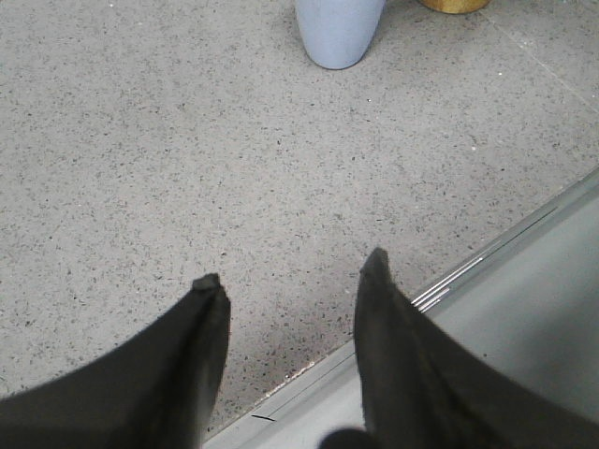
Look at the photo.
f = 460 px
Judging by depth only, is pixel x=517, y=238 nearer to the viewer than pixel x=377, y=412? no
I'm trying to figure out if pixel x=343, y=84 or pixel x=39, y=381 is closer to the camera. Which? pixel x=39, y=381
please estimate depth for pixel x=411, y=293 31.7 cm
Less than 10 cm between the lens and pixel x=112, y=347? no
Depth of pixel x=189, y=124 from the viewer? 38.4 cm
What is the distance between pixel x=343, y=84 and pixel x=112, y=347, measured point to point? 27.2 cm
